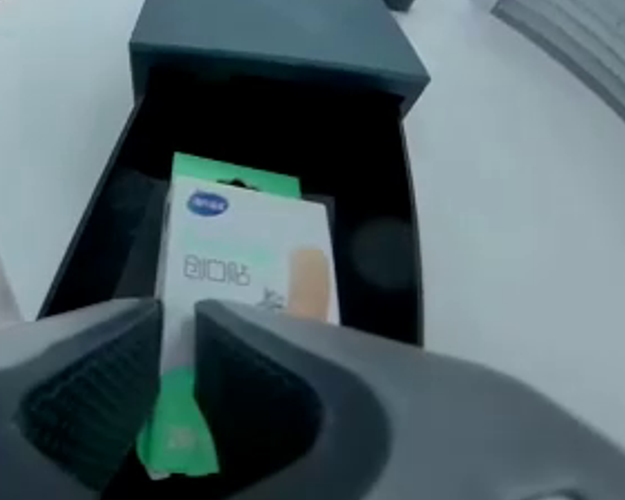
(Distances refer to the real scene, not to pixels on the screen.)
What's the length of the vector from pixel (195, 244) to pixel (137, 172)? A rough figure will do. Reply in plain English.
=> Close to 5 centimeters.
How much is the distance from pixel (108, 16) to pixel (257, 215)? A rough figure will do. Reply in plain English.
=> Best guess: 23 centimeters.
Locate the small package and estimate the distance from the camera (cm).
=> (248, 253), 14 centimeters
